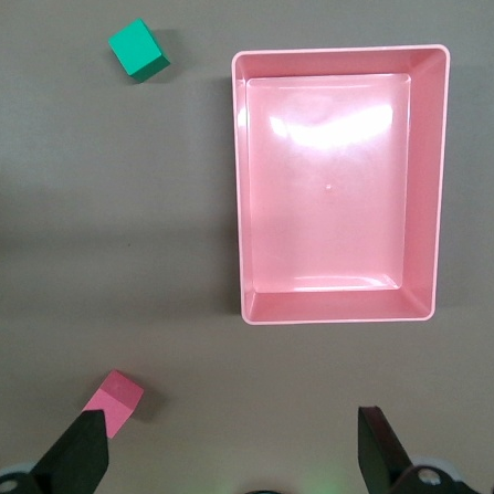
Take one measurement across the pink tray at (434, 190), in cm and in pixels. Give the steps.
Real size ≈ 32.4 cm
Opposite edges: (340, 49), (347, 322)
Apparent size = √((347 − 340)² + (322 − 49)²) = 273 px
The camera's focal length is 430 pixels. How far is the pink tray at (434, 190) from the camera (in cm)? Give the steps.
Distance = focal length × real size / apparent size = 430 × 32.4 / 273 = 51.0 cm
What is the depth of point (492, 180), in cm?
59.1
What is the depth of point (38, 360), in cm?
66.7
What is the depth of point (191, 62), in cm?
56.3
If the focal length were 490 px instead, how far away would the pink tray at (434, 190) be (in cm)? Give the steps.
Distance = focal length × real size / apparent size = 490 × 32.4 / 273 = 58.2 cm
